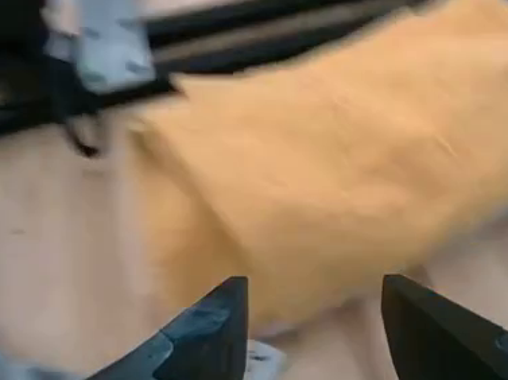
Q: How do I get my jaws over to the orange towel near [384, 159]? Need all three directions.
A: 0.043 m to the right, then 0.012 m up, then 0.111 m forward
